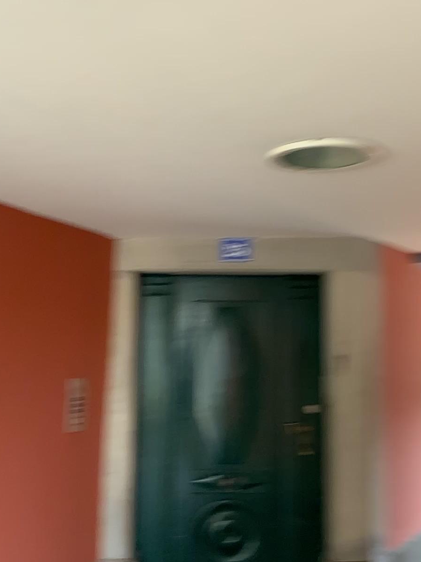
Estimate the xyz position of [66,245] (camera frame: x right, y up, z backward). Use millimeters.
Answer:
(-735, 182, -3790)

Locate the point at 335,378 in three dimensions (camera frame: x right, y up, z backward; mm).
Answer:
(692, -539, -4194)

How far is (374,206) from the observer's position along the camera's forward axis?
343cm

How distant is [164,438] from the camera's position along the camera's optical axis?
172 inches

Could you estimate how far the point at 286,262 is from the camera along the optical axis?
437cm

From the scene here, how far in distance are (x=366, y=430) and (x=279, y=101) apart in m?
2.58

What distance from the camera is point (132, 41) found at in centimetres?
167

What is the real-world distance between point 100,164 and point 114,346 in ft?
5.71

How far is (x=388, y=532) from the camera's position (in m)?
4.33

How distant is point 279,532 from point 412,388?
123 centimetres

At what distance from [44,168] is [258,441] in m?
2.29

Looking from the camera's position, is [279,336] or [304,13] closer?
[304,13]

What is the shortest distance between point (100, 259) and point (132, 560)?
1658 mm

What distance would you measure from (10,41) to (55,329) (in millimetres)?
2225

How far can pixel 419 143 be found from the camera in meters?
2.45

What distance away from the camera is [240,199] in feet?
10.7

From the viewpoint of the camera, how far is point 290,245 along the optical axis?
13.8 ft

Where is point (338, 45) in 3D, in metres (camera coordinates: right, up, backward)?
(0.29, 0.53, -1.70)

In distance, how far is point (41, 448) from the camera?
360 centimetres
